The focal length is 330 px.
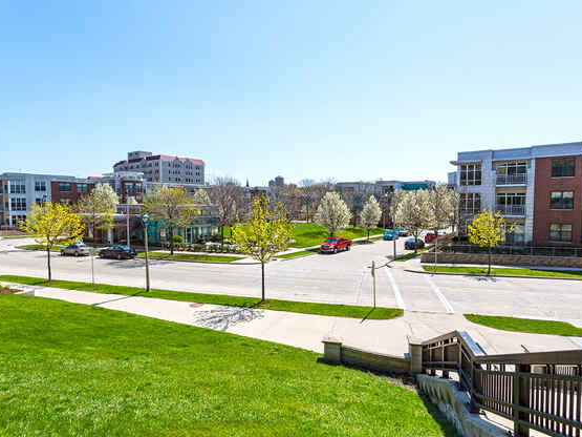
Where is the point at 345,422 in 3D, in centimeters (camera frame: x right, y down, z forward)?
(90, 334, 544)

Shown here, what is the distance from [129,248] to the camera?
1344 inches

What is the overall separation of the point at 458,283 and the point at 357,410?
734 inches

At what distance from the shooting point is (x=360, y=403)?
657 centimetres

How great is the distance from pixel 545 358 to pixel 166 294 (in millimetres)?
18584

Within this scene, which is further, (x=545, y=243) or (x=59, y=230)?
(x=545, y=243)

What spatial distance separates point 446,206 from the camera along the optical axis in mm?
39941

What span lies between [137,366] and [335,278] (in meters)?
16.9

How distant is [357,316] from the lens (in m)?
14.9

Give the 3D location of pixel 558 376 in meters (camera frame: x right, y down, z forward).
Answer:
(2.91, 1.72, 3.54)

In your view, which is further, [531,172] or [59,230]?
[531,172]

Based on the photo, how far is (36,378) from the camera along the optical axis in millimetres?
6670

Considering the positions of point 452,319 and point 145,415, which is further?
point 452,319

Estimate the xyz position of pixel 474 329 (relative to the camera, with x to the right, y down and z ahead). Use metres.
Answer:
(7.30, 4.40, 13.05)

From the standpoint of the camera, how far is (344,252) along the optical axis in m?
38.6

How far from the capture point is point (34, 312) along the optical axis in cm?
1311

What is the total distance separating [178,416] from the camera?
5.45 m

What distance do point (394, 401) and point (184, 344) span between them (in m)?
7.37

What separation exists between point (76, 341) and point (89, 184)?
72671 millimetres

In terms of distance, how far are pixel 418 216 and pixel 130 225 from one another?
3553cm

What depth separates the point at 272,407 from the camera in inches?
233

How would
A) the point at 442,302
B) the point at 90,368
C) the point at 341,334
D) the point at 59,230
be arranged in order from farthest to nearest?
1. the point at 59,230
2. the point at 442,302
3. the point at 341,334
4. the point at 90,368

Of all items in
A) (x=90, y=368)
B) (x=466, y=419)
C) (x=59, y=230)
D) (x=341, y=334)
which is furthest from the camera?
(x=59, y=230)
